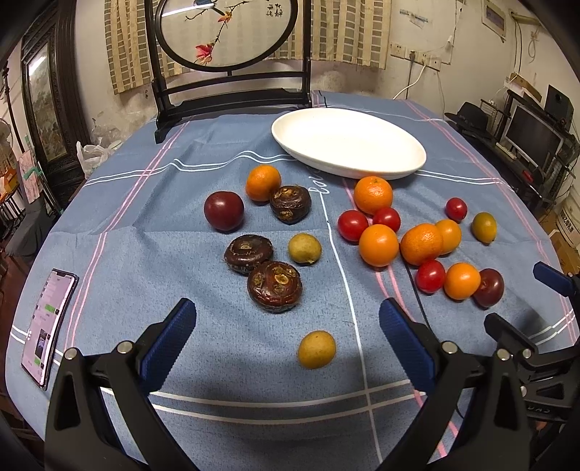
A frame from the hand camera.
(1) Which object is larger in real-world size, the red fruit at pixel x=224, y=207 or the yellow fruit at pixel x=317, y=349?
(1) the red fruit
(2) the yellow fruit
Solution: (1)
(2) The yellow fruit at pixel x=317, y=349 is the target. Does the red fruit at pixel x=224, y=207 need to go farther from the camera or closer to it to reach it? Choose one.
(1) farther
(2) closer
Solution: (2)
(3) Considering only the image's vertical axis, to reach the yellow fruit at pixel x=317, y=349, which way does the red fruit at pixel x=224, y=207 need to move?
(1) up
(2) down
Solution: (2)
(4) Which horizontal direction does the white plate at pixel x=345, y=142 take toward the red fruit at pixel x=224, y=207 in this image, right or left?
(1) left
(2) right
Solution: (1)
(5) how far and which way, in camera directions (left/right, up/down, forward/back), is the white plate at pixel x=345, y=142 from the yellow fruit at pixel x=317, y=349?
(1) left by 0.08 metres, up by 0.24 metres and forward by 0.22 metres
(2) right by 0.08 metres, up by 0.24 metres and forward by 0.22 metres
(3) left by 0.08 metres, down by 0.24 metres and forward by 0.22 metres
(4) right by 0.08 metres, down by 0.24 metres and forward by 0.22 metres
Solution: (2)
